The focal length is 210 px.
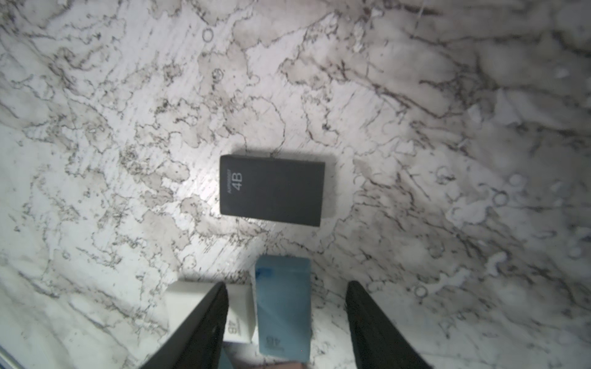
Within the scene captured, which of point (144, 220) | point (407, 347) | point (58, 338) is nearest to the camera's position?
point (407, 347)

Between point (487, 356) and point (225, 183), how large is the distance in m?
0.137

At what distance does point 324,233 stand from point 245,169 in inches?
1.79

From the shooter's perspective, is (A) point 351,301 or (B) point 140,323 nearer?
(A) point 351,301

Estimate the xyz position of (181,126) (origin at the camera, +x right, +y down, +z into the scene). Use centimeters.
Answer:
(-5.2, -2.4, 10.1)

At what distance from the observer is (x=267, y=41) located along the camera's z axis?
0.088 meters

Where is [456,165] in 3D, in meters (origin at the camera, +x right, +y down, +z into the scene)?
(0.068, -0.005, 0.083)

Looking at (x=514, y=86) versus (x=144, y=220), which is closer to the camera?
(x=514, y=86)

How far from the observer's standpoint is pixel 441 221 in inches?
3.42

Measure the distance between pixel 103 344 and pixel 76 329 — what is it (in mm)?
21

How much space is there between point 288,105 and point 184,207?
72mm

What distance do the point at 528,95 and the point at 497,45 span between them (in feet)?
0.067

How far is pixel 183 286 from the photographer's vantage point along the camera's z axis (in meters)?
0.108

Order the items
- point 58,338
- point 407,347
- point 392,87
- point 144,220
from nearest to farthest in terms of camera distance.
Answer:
point 407,347, point 392,87, point 144,220, point 58,338

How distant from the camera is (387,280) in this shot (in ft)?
0.312

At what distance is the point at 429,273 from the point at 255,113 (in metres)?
0.102

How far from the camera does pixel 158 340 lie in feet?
0.411

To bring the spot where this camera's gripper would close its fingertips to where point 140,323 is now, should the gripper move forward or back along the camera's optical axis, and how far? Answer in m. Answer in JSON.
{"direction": "forward", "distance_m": 0.031}

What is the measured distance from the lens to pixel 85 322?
0.440 ft

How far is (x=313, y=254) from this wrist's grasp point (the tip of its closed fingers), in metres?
0.021

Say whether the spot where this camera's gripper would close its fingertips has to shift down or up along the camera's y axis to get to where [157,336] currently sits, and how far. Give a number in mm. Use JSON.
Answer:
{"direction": "down", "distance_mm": 39}

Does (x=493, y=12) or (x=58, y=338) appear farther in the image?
(x=58, y=338)

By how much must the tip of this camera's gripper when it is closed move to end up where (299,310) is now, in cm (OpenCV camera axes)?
(0.4, 0.7, 0.1)

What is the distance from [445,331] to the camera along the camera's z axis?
0.094 meters

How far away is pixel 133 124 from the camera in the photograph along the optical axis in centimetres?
10.6

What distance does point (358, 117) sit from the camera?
8.6 centimetres

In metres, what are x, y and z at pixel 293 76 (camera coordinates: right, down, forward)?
(0.002, -0.041, 0.088)
